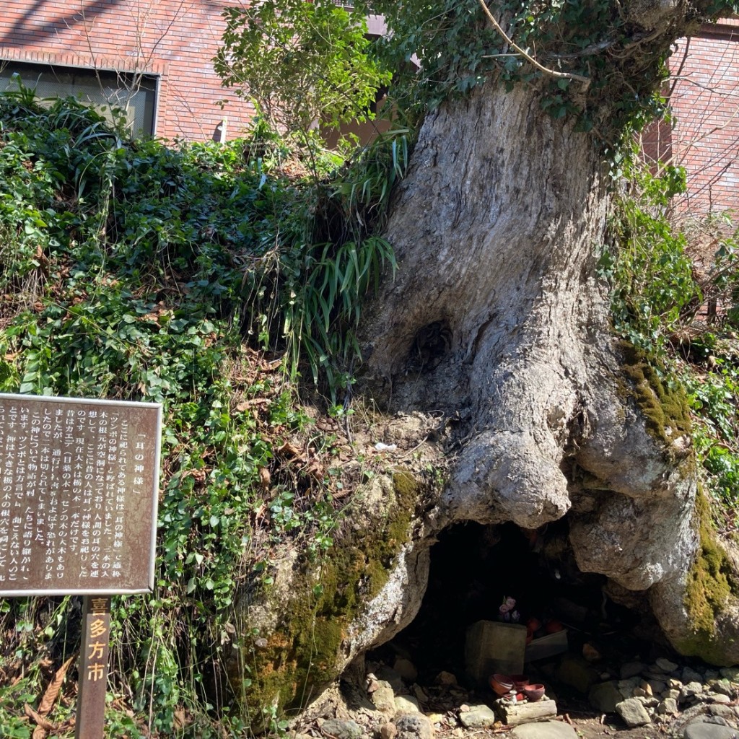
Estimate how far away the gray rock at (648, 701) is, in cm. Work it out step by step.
Endpoints: (635, 695), (654, 708)
Real span ≈ 16.9 cm
Span in pixels = √((654 − 635)² + (708 − 695)²) = 23 px
Focal length ≈ 750 px
Depth = focal length × real span / span in pixels = 750 × 16.9 / 23 = 551.1 cm
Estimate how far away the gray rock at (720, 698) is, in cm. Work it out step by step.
Endpoints: (707, 697), (731, 700)
Real span ≈ 17.5 cm
Span in pixels = √((731 − 707)² + (700 − 697)²) = 24 px
Depth = focal length × real span / span in pixels = 750 × 17.5 / 24 = 546.9 cm
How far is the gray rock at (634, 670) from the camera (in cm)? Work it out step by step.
Endpoints: (619, 672), (645, 666)
Real span ≈ 21.6 cm
Span in pixels = √((645 − 619)² + (672 − 666)²) = 27 px
Depth = focal length × real span / span in pixels = 750 × 21.6 / 27 = 600.0 cm
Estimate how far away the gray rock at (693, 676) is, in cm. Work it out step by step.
Endpoints: (679, 676), (703, 676)
Real span ≈ 18.3 cm
Span in pixels = 703 − 679 = 24 px
Depth = focal length × real span / span in pixels = 750 × 18.3 / 24 = 571.9 cm
